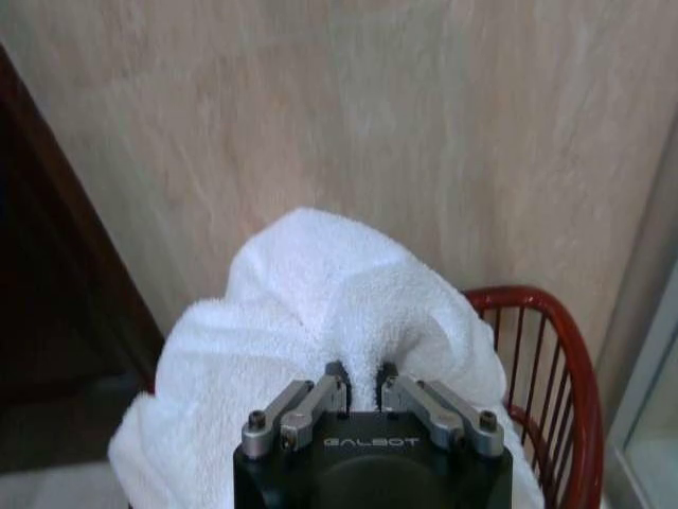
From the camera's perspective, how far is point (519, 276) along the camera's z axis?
0.383m
